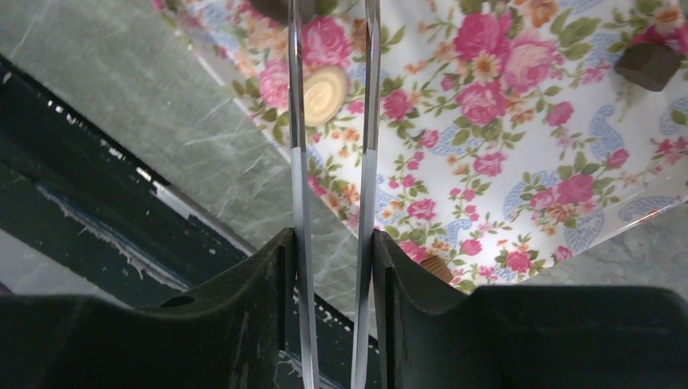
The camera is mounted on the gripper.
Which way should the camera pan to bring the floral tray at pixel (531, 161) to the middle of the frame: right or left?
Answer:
right
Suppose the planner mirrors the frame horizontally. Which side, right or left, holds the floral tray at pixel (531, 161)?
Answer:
left
